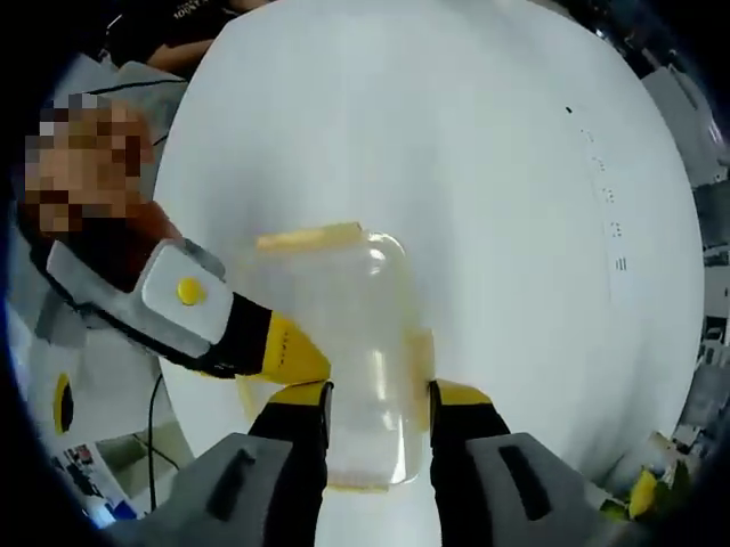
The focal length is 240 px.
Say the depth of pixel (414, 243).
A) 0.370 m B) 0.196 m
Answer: B
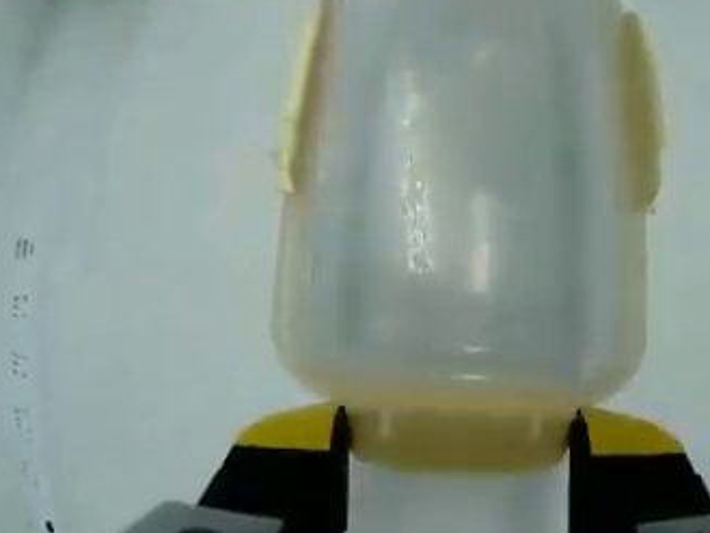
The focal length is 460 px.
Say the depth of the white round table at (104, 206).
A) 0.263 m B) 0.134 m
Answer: A
